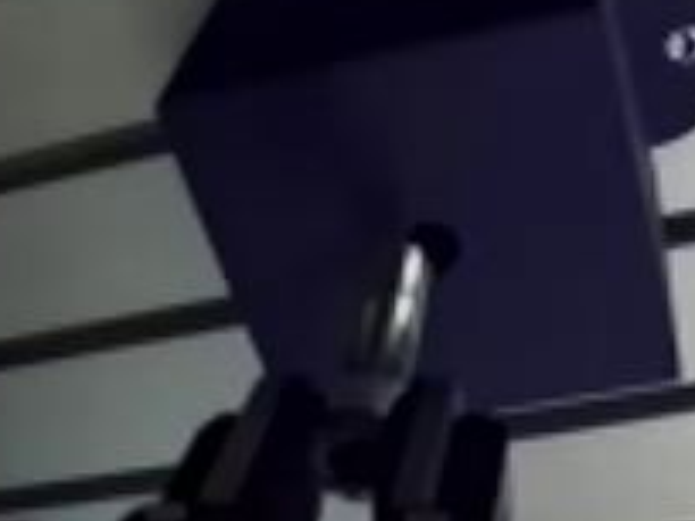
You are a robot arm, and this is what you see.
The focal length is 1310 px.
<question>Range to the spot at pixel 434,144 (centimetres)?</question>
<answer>21.0</answer>
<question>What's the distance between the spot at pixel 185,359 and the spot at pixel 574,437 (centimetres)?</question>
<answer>10.2</answer>
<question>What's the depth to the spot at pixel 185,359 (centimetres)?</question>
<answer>33.4</answer>
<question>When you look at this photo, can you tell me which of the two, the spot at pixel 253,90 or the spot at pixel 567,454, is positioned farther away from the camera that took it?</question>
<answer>spot at pixel 567,454</answer>
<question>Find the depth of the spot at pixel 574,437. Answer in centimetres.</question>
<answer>33.2</answer>
